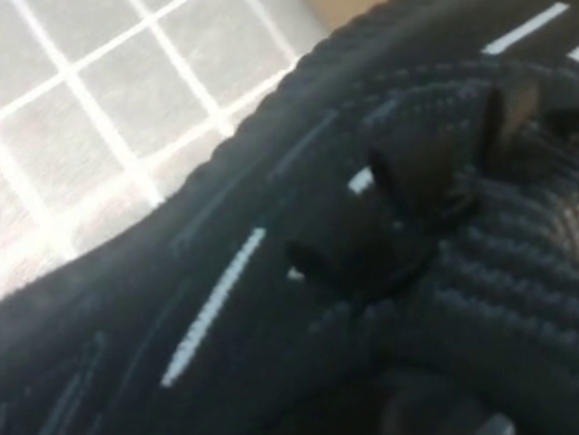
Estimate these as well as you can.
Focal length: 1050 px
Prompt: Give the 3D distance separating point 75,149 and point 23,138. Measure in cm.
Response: Approximately 2.0 cm.

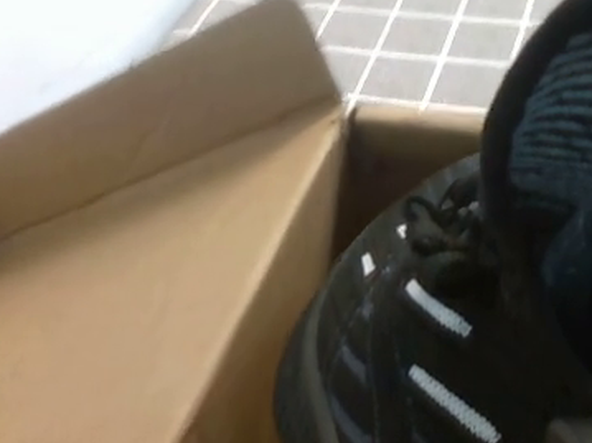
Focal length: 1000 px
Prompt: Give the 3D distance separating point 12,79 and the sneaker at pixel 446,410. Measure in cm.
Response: Approximately 37.7 cm.

